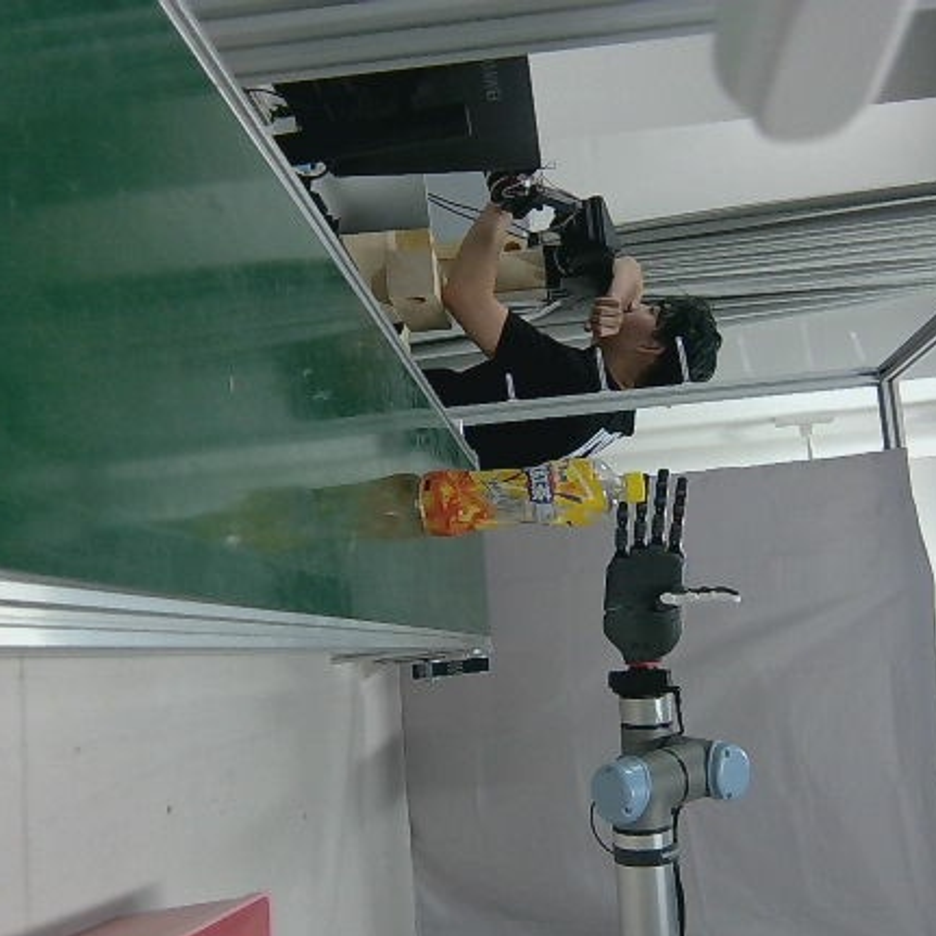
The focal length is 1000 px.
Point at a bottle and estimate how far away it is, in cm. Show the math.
Pixel: (496, 500)
Edges: (531, 468), (535, 522)
Apparent span = √((535 − 531)² + (522 − 468)²) = 54 px
True span ≈ 5.9 cm
Depth = focal length × true span ÷ apparent span = 1000 × 5.9 ÷ 54 = 109.3 cm
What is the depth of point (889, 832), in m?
1.703
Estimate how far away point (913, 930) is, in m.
1.683
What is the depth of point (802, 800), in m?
1.718
